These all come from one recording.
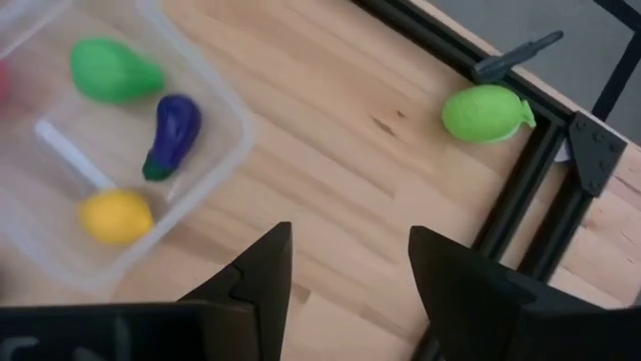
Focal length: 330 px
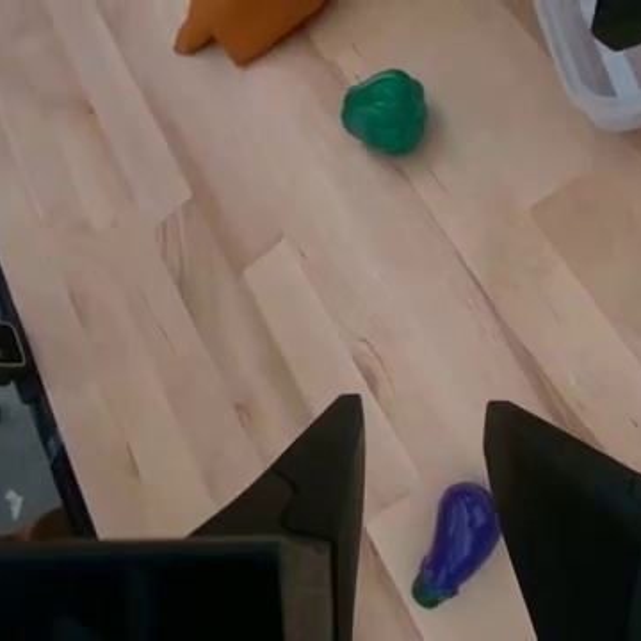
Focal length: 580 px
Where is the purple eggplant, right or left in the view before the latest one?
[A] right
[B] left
B
